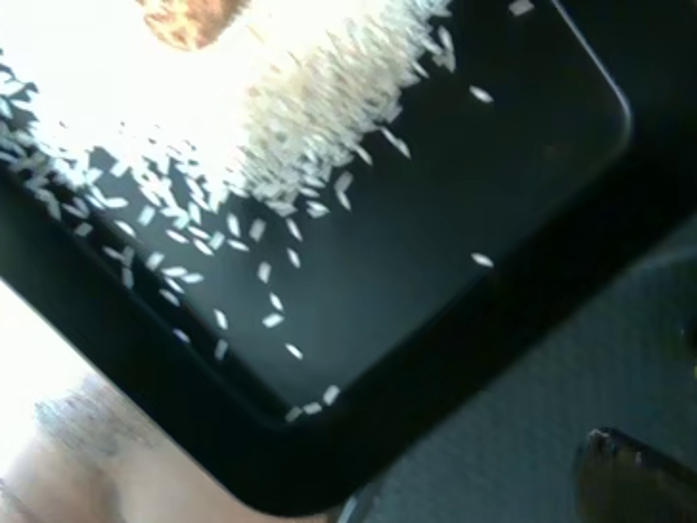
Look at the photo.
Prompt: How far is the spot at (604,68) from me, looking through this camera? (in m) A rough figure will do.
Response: Roughly 0.21 meters.

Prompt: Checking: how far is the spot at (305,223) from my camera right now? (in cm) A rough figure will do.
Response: Roughly 21 centimeters.

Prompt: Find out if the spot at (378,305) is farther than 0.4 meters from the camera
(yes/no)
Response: No.

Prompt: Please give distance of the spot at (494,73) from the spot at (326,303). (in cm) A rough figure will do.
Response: Roughly 9 centimeters.

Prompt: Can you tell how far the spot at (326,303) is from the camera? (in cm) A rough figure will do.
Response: Roughly 22 centimeters.

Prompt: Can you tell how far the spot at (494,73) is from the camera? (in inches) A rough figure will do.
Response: Roughly 8 inches.

